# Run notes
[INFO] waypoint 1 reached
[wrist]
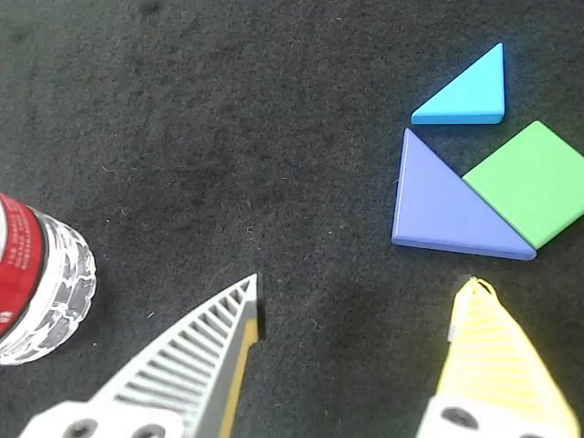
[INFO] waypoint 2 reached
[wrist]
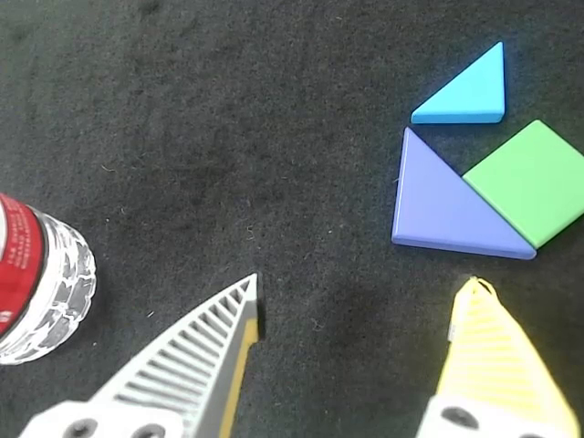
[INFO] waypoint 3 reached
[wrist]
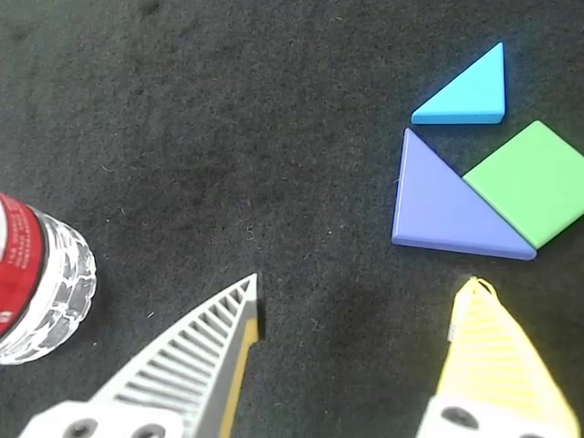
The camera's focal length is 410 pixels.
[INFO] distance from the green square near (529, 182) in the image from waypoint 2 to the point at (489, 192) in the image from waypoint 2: 1.3 cm
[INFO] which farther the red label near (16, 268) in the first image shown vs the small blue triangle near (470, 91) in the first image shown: The small blue triangle
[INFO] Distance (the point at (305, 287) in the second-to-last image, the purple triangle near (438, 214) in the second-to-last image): 5.5 cm
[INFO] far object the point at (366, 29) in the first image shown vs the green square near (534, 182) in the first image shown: The point at (366, 29) in the first image shown
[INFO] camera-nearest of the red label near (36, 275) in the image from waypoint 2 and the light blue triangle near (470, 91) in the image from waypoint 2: The red label
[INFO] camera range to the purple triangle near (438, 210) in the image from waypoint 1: 14.7 cm
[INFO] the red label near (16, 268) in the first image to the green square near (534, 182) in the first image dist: 17.4 cm
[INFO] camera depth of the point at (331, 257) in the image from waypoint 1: 16.0 cm
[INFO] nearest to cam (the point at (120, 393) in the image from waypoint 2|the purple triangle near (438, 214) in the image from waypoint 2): The point at (120, 393) in the image from waypoint 2
